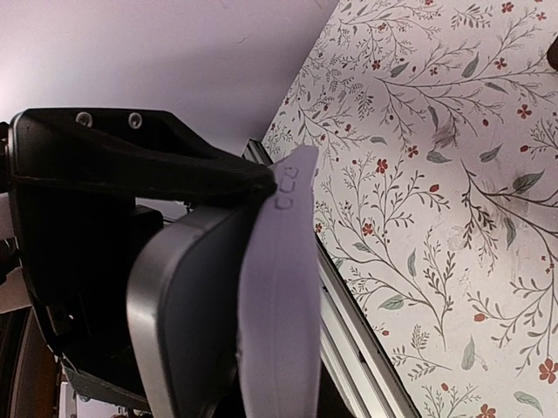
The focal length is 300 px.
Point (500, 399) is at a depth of 15.5 centimeters.
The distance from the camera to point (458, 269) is 22.8 centimeters.
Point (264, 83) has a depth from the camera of 64.7 centimeters.
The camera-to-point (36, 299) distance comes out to 8.9 centimeters.
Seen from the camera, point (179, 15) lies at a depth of 49.9 centimeters.
